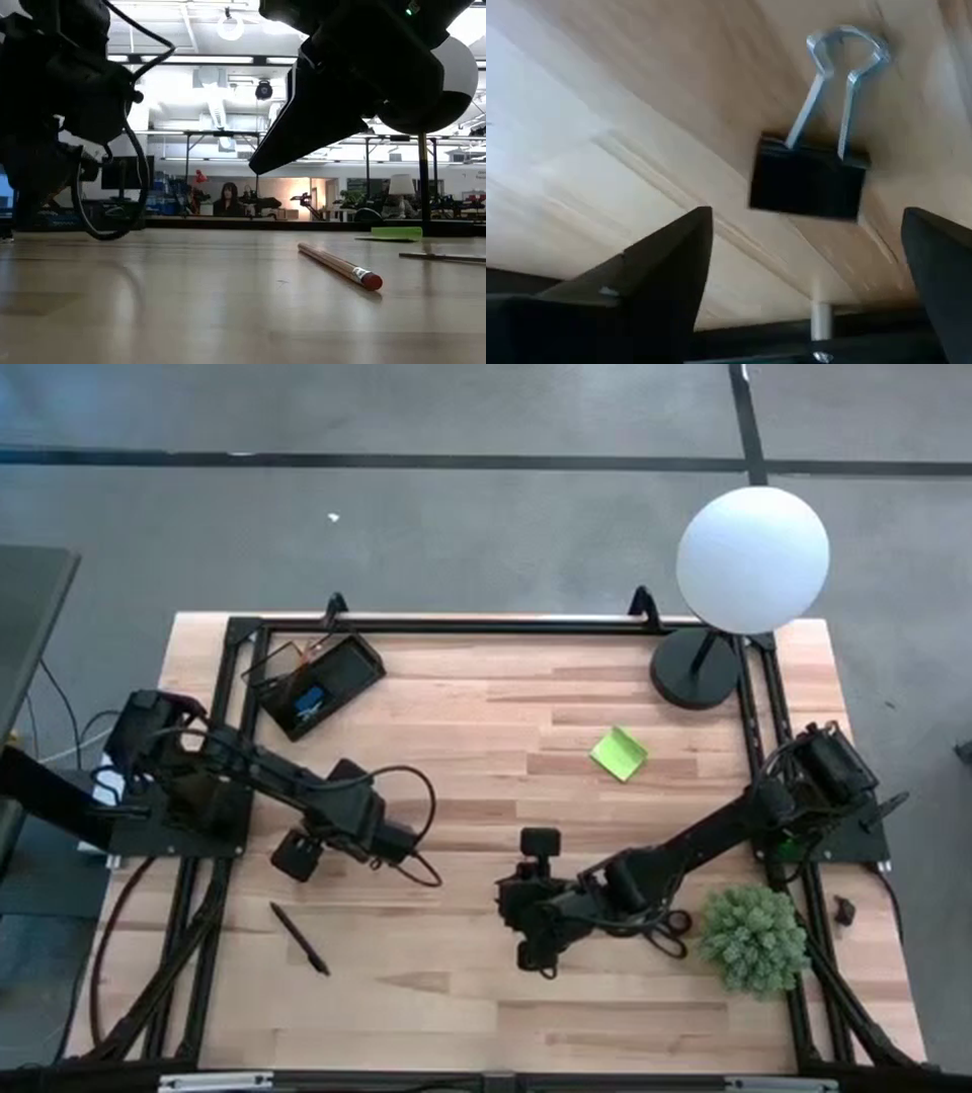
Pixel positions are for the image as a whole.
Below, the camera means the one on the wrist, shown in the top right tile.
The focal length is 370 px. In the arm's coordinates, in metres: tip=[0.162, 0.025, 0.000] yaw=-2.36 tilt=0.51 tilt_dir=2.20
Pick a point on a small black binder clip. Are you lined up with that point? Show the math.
Small black binder clip: pixel (807, 186)
Where the gripper would land: (816, 185)
Error right in the image: about -0.003 m
Error up in the image: about -0.001 m
Image right, in the arm's axes = (cos(yaw), sin(yaw)) = (cos(-2.36), sin(-2.36)) = (-0.710, -0.704)
Image up, in the arm's axes = (-sin(yaw), cos(yaw)) = (0.704, -0.710)
Move = error right * image right + error up * image up = -0.003 * (-0.710, -0.704) + (-0.001) * (0.704, -0.710) = (0.001, 0.003) m
Target = tip + move = (0.162, 0.025) + (0.001, 0.003) = (0.163, 0.028) m
Distance to move = sqrt(0.001^2 + 0.003^2) = 0.003 m
Lined up (within 0.02 m)? 0.003 < 0.02, so yes
